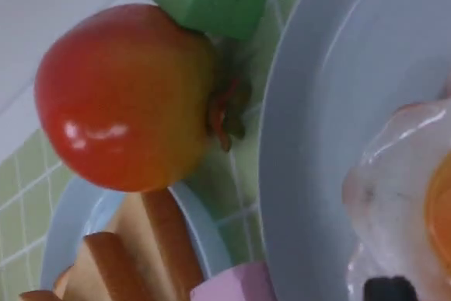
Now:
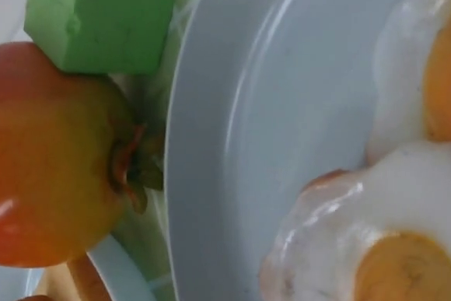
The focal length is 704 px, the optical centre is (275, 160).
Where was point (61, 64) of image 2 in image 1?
[181, 20]
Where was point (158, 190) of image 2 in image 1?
[238, 135]
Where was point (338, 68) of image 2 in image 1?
[423, 28]
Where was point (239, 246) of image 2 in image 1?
[315, 177]
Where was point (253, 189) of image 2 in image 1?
[333, 130]
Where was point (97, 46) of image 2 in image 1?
[211, 8]
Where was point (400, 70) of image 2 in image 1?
out of view
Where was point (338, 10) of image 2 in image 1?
out of view
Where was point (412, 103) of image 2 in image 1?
out of view
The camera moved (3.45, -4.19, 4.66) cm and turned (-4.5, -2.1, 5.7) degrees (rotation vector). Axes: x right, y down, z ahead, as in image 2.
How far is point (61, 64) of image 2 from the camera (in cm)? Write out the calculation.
In image 1: (181, 20)
Lens distortion: small
With the camera's turn undone = (181, 20) rotated by (4.5, 2.1, -5.7) degrees = (189, -29)
Shift in x = 189 - 61 = 128 px
Pixels from centre = 189 - 275 = -86 px
Depth = (focal length × move right - pixels from centre × move ahead) / shift = (704 × 3.45 - (-86) × 4.66) / 128 = (2428.8 - (-400.76)) / 128 = 2829.56 / 128 = 22.1 cm
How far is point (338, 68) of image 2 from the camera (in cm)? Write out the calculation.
In image 1: (423, 28)
Lens distortion: small
With the camera's turn undone = (423, 28) rotated by (4.5, 2.1, -5.7) degrees = (436, -47)
Shift in y = -47 - 68 = -115 px
Pixels from centre = -47 - 160 = -207 px
Depth = (focal length × move down - pixels from centre × move ahead) / shift = (704 × (-4.19) - (-207) × 4.66) / (-115) = (-2949.76 - (-964.62)) / (-115) = -1985.14 / (-115) = 17.3 cm
